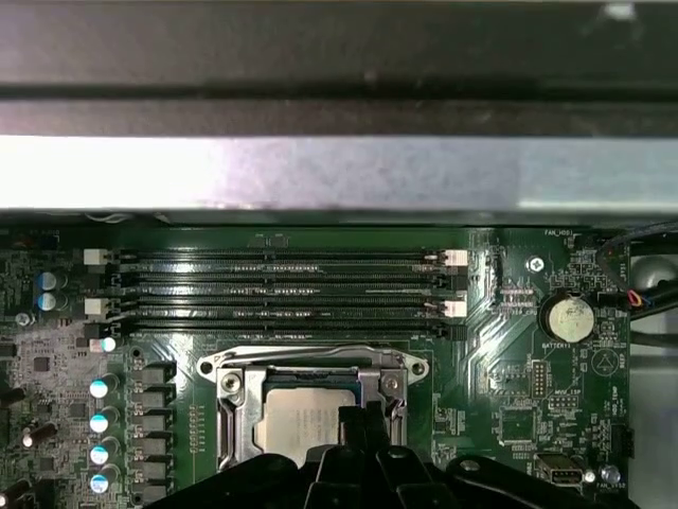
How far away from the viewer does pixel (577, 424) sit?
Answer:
Its depth is about 18.8 centimeters.
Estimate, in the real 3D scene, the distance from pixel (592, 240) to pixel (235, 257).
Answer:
roughly 15.9 centimeters
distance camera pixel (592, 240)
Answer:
Roughly 18.7 centimeters from the viewpoint.
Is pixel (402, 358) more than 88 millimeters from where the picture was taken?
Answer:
Yes
